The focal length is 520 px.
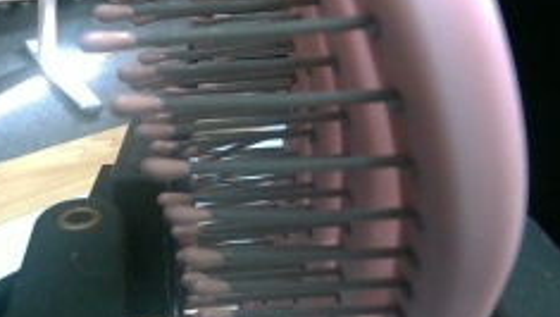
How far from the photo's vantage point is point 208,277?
0.238 feet

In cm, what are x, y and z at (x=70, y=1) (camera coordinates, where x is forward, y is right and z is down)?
(216.0, -93.3, -70.0)

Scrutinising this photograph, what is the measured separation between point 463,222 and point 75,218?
0.05 m

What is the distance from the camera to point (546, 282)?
7.2 centimetres

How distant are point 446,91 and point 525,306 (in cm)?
3.2

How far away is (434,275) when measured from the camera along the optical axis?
6.2 centimetres

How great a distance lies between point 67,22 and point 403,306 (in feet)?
7.41

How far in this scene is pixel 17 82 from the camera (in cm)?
163.3

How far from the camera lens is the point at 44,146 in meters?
1.43

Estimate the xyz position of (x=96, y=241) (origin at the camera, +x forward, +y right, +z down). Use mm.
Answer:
(70, -26, 12)

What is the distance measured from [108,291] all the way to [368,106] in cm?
3.8

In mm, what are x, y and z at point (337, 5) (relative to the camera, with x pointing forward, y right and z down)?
(54, 6, -16)

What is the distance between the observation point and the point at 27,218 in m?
0.39

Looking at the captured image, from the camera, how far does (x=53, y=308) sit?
59mm

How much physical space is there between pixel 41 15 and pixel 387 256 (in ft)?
6.08

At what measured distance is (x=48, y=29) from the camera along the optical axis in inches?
66.09

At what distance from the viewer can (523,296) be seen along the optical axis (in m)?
0.07
